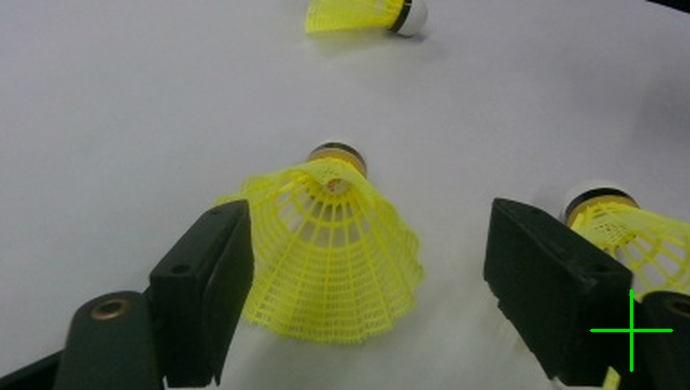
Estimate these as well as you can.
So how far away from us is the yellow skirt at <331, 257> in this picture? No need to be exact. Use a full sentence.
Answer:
By my estimate, the yellow skirt at <331, 257> is 6 in from the camera.
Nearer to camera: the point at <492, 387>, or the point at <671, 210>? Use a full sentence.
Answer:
Checking the point at <492, 387> against the point at <671, 210>, the one with less depth is the point at <492, 387>.
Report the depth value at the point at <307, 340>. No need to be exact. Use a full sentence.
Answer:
The camera sees the point at <307, 340> at a depth of 5 in.
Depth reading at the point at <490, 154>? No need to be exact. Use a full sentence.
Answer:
By my estimate, the point at <490, 154> is 8 in from the camera.
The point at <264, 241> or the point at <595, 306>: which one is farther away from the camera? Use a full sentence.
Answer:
In this photo, of the point at <264, 241> and the point at <595, 306>, the more distant one is the point at <264, 241>.
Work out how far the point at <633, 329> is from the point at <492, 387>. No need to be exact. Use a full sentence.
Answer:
In the real scene, the point at <633, 329> and the point at <492, 387> are separated by 3 in, point to point.
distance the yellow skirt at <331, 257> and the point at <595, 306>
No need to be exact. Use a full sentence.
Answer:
The 3D distance between the yellow skirt at <331, 257> and the point at <595, 306> comes to 4 in.
